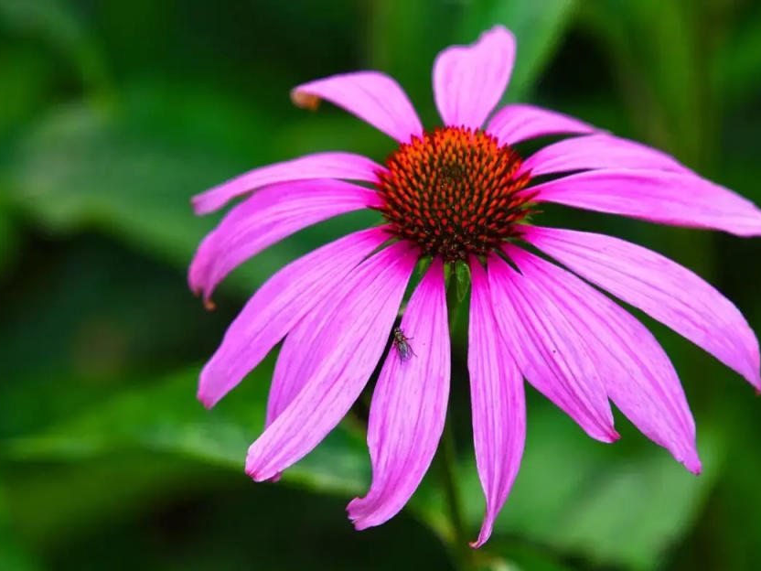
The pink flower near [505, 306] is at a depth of 23.5cm.
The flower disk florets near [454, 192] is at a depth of 25.7cm.
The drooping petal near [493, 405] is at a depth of 22.2cm.
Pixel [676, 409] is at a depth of 21.9cm.
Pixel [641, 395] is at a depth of 22.0cm.
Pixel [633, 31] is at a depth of 35.9cm.
